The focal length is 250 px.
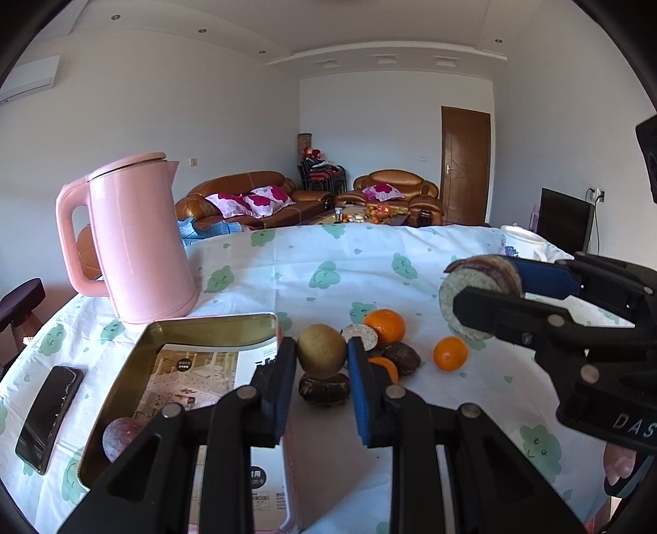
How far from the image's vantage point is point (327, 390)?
0.583 ft

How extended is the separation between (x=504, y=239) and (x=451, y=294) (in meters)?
0.402

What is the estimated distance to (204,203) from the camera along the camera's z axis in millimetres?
2244

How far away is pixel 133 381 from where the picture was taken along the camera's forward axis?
17.4 centimetres

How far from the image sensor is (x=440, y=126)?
3.256 metres

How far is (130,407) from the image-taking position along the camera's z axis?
6.22 inches

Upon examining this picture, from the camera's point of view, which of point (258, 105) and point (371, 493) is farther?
point (258, 105)

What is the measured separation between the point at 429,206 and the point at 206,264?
3325 mm

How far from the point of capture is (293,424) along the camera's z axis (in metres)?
0.180

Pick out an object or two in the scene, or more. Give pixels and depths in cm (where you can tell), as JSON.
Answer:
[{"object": "yellow-green round fruit", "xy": [321, 350], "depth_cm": 11.1}, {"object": "open tin box", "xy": [164, 341], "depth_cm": 24.2}, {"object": "bench", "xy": [22, 301]}]

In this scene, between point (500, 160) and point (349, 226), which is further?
point (500, 160)

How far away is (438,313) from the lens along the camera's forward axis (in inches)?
12.25

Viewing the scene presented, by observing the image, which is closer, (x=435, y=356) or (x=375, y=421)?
(x=375, y=421)

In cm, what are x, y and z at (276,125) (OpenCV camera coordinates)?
(-74.4, -256.3, 353.8)

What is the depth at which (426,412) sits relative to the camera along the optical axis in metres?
0.065

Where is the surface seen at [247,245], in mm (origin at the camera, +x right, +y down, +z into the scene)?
(-131, -64, 431)

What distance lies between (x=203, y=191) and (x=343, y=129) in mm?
2829

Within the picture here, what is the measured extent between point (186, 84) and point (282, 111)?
6.555 feet
